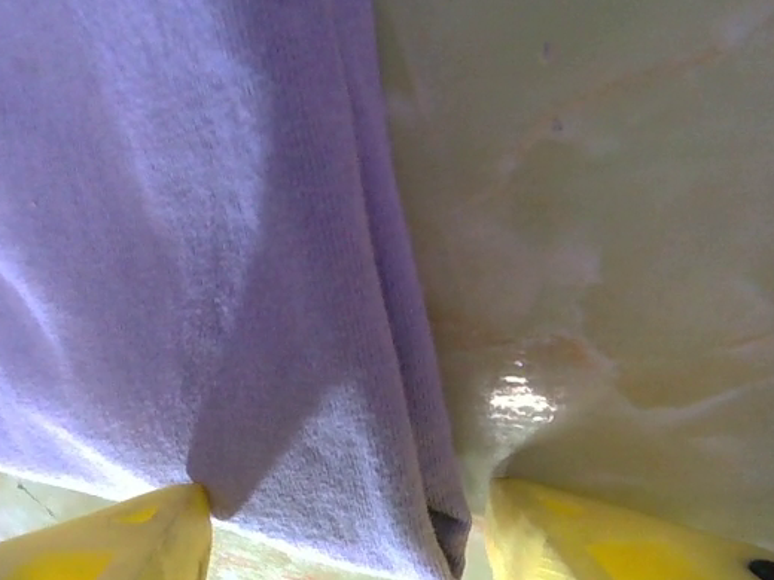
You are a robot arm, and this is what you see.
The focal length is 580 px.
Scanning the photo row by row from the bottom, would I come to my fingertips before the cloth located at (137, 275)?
yes
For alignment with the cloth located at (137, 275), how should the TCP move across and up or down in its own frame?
left: 4.0cm, then up: 2.6cm
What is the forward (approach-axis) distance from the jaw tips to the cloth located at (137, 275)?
approx. 3.2cm
